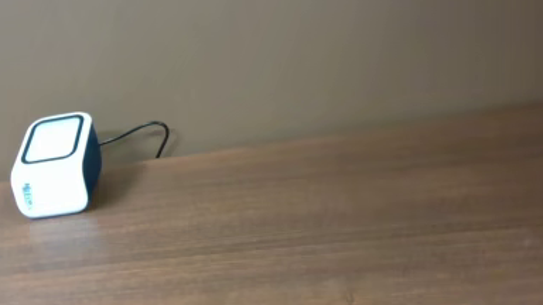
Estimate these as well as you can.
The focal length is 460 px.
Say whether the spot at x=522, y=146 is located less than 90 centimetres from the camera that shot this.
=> Yep
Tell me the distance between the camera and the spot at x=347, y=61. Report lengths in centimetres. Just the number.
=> 60.6
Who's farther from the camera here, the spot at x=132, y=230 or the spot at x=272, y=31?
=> spot at x=272, y=31
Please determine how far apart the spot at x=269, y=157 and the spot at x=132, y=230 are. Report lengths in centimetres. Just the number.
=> 20.1
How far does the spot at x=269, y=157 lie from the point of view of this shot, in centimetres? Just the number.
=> 58.8
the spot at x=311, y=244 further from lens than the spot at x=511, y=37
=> Nope
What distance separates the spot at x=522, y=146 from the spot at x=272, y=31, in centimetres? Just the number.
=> 31.0
